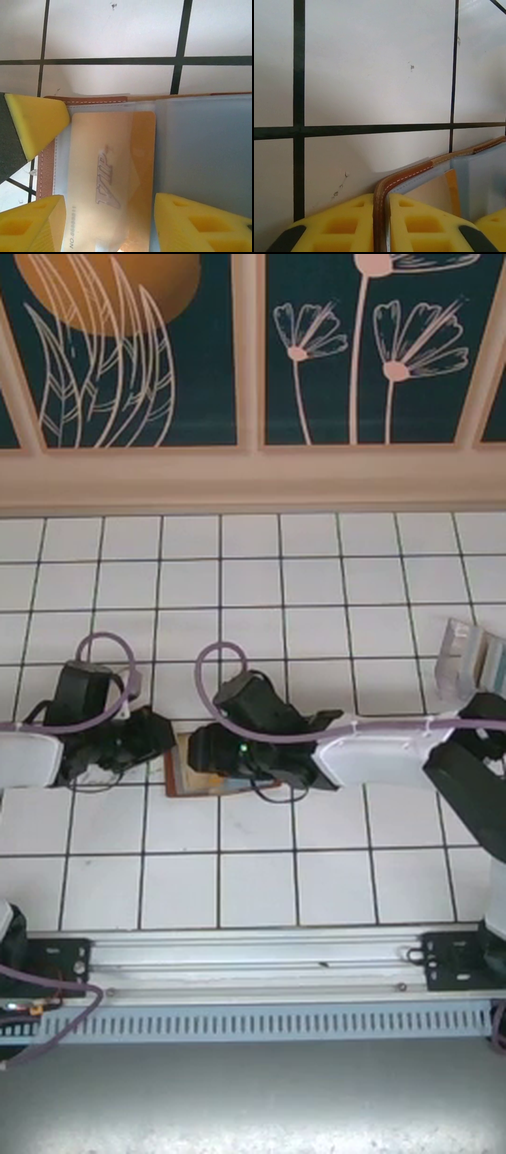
What is the distance that the fingertips are from the tan credit card near <110, 158>? Round it.
About 3 centimetres from the tan credit card near <110, 158>.
